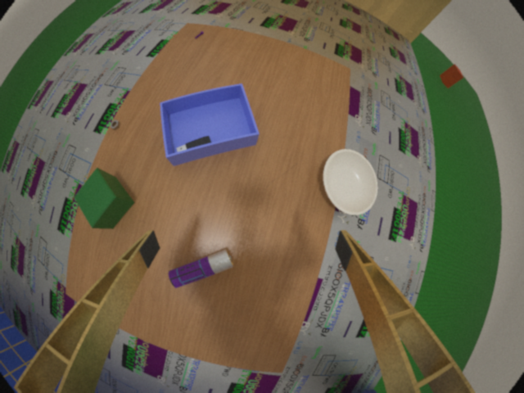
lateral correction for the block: left
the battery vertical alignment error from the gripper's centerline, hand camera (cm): down: 8
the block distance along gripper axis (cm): 6
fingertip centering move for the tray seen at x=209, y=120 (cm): left: 6, up: 5
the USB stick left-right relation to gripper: left
